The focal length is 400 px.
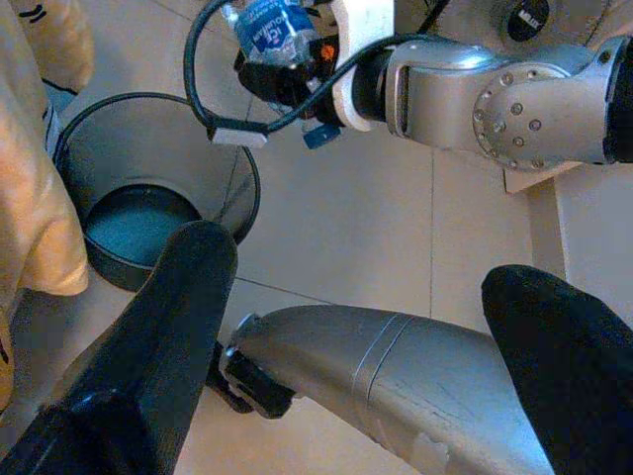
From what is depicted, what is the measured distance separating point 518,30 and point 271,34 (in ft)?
3.43

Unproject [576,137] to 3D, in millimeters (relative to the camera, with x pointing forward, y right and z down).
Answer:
(199, 125, -51)

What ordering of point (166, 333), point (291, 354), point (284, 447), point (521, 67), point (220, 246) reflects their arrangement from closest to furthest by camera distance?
point (166, 333) < point (220, 246) < point (521, 67) < point (291, 354) < point (284, 447)

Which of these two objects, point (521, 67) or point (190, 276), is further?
point (521, 67)

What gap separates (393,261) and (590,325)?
0.88m

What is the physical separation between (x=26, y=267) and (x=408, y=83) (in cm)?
34.4

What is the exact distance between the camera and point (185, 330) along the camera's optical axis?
0.234 ft

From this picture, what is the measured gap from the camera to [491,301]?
10.5cm

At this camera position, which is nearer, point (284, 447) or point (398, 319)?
point (398, 319)

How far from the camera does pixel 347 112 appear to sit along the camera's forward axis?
0.28 meters

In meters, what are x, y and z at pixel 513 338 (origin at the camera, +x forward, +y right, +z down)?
(0.093, 0.044, 0.022)

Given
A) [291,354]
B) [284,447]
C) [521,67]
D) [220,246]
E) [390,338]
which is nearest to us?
[220,246]

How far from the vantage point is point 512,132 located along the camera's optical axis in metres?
0.22

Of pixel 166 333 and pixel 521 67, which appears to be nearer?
pixel 166 333

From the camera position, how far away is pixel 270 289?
2.652 ft

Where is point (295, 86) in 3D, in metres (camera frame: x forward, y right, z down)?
(0.288, -0.018, -0.109)

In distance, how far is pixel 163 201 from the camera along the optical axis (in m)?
0.74

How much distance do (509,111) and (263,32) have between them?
7.43 inches

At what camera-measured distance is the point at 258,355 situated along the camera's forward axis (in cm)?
40.2

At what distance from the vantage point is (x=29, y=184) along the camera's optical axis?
0.30 meters

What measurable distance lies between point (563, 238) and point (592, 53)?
1041 mm

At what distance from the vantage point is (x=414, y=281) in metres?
0.96
